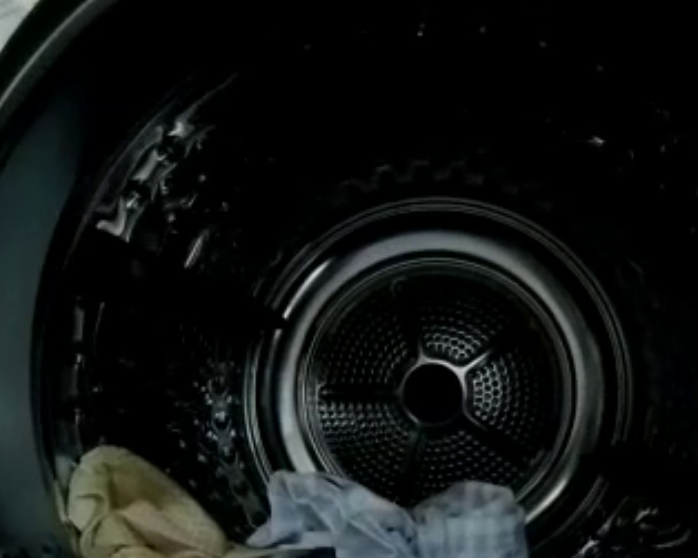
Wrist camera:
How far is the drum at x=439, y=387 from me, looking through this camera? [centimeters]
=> about 48.0 cm
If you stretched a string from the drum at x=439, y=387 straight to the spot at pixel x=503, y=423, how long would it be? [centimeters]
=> about 11.5 cm
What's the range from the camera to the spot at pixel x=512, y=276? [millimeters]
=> about 487 mm
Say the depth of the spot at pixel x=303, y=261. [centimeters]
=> about 57.6 cm
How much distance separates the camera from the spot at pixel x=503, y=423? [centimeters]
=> about 42.9 cm
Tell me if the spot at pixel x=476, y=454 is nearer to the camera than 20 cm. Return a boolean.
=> false
